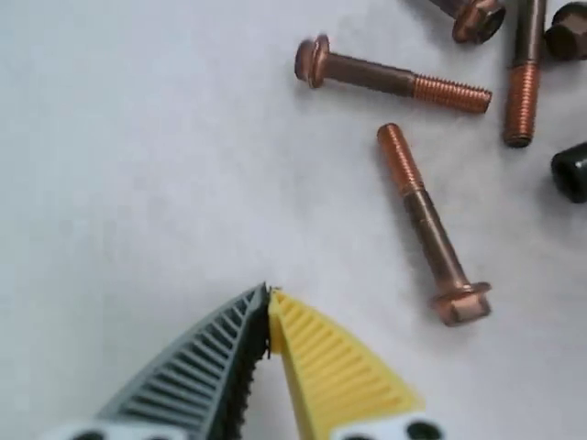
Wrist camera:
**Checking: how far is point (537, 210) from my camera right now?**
Point (537, 210) sits 146 millimetres from the camera.

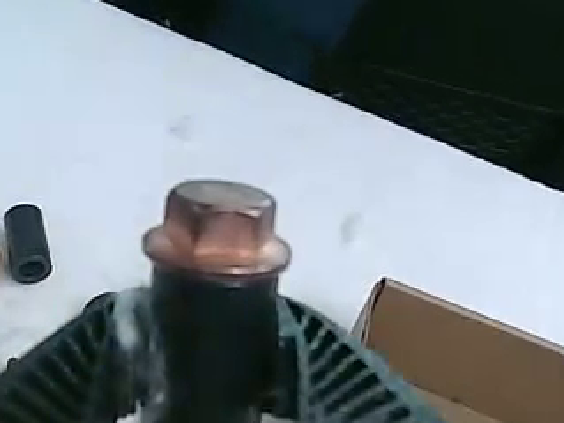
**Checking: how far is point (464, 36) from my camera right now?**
Point (464, 36) sits 759 millimetres from the camera.

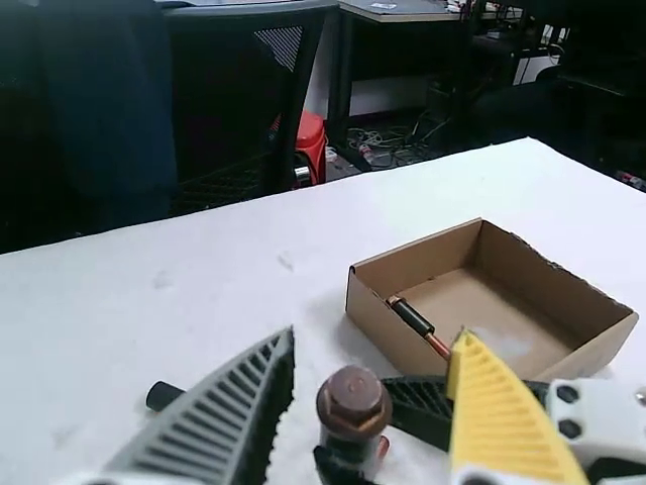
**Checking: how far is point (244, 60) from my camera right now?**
Point (244, 60) sits 688 millimetres from the camera.

